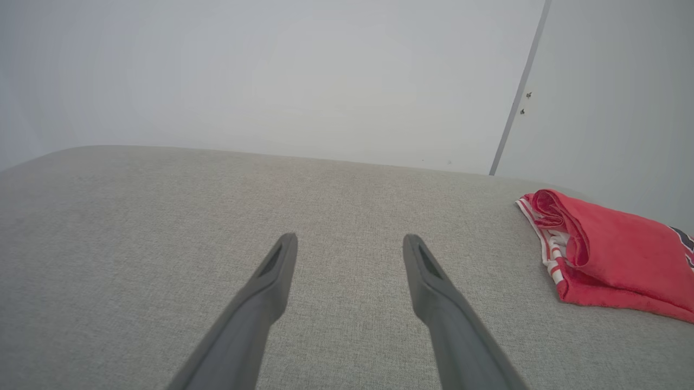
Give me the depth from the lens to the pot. I'd need a view that shows the pot, and this one doesn't.
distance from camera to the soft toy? I don't see a soft toy.
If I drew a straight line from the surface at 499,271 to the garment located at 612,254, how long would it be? Around 10.3 centimetres, point to point.
